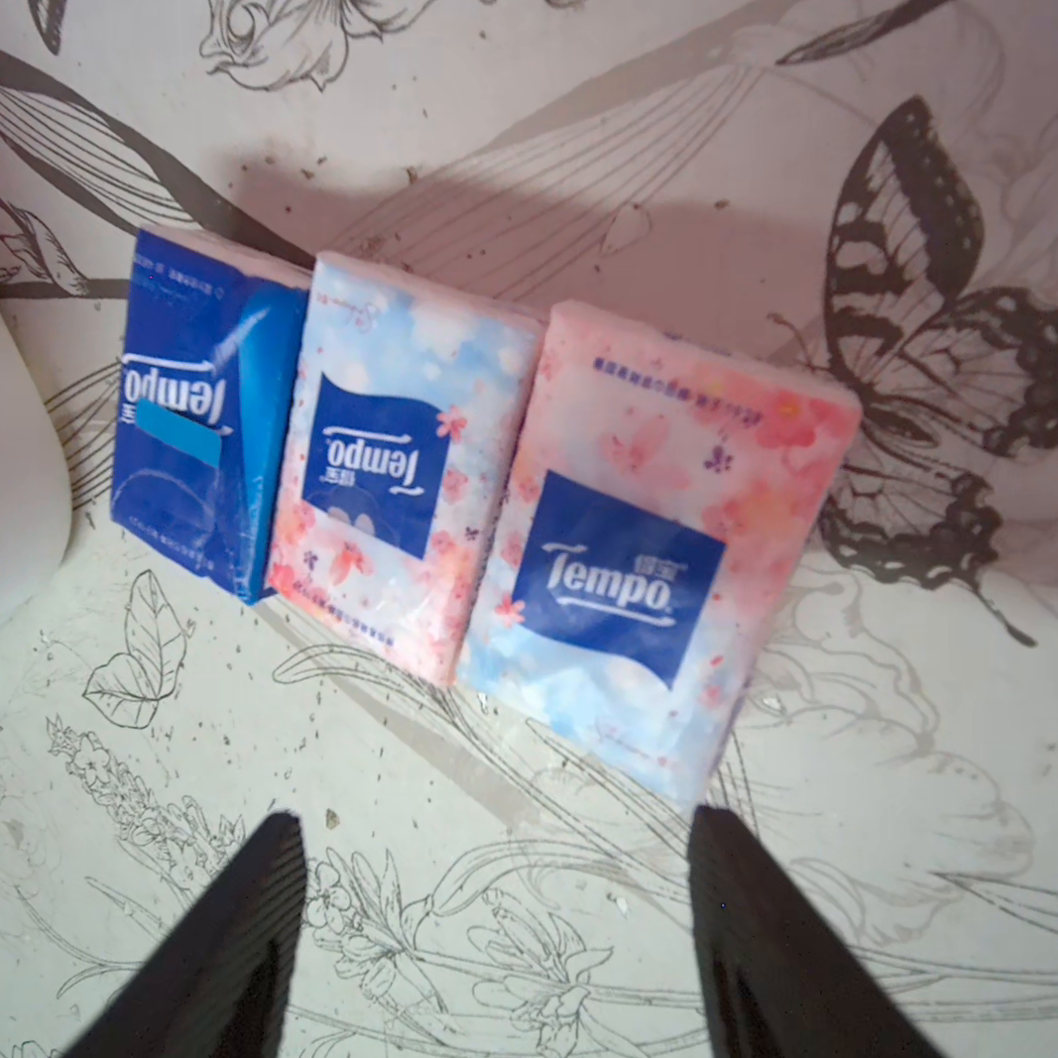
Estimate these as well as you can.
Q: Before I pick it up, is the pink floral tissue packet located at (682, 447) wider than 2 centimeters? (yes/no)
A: yes
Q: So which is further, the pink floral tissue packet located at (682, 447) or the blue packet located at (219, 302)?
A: The blue packet is farther.
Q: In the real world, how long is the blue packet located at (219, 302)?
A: That's around 7.4 centimeters.
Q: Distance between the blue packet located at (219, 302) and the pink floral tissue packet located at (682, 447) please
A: Just about 10.4 centimeters.
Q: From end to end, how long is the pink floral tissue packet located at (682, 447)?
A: Roughly 7.1 centimeters.
